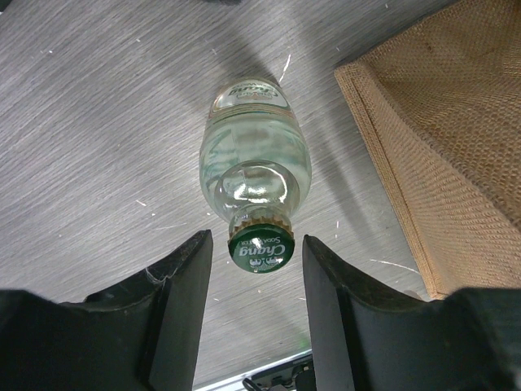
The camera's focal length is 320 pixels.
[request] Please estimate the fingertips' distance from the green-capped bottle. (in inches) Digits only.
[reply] 1.4
